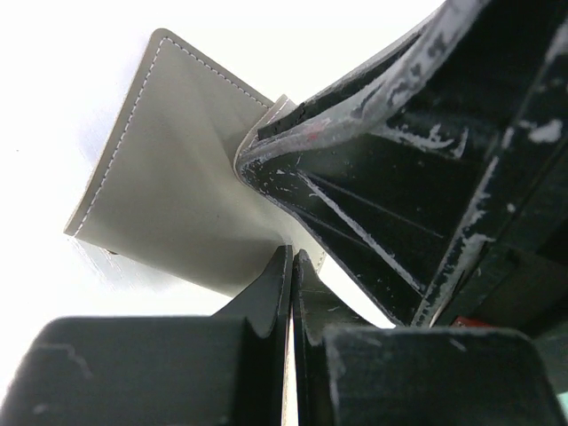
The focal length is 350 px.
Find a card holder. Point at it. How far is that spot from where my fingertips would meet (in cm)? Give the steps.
Where the fingertips would meet: pixel (290, 258), depth ~ 14.9 cm
Card holder: pixel (166, 204), depth ~ 12.6 cm
Ahead = object depth - fingertip depth = 12.6 - 14.9 = -2.3 cm
Right of the fingertips ~ -4.5 cm
Down from the fingertips ~ -2.2 cm
Total distance = sqrt(ahead**2 + right**2 + down**2) = sqrt((-2.3)**2 + (-4.5)**2 + (-2.2)**2) = 5.5 cm
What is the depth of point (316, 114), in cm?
10.7
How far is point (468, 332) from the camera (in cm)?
3.3
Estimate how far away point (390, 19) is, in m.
0.183
